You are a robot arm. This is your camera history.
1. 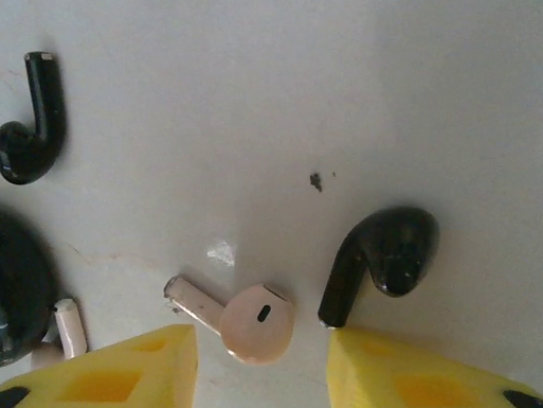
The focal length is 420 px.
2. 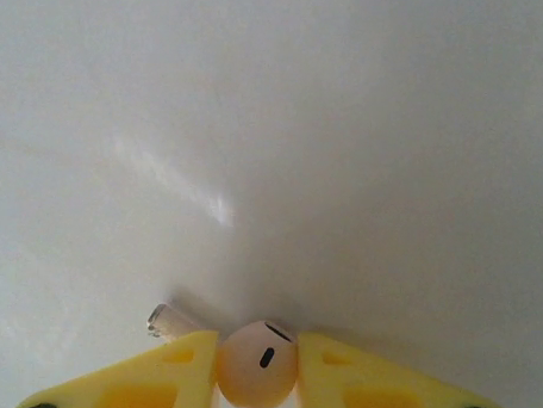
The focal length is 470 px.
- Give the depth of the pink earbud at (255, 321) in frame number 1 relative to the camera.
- 8.9 cm
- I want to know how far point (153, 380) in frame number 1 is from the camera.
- 6.6 cm
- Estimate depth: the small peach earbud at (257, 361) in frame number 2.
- 8.4 cm
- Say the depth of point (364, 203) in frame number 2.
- 8.1 cm
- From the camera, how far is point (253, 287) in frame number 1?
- 9.2 cm
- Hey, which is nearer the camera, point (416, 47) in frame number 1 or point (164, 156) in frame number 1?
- point (416, 47) in frame number 1
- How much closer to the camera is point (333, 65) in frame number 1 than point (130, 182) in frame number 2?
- 2.1 cm
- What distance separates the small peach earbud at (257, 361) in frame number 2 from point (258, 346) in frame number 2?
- 0.3 cm
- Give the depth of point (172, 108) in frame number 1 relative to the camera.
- 8.8 cm
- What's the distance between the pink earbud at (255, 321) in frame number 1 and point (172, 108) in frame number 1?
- 4.9 cm
